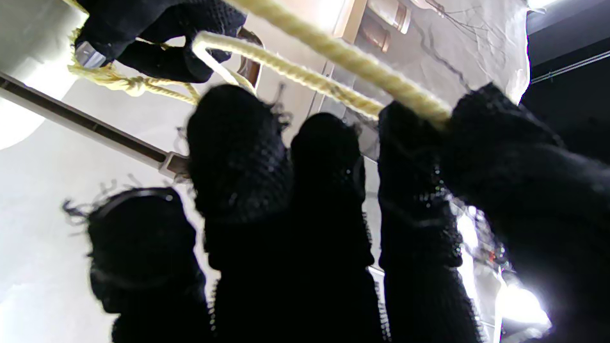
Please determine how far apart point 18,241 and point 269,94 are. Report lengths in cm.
~37.1 cm
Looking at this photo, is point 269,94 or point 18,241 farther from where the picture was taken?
point 269,94
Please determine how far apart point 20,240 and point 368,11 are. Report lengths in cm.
~67.2 cm
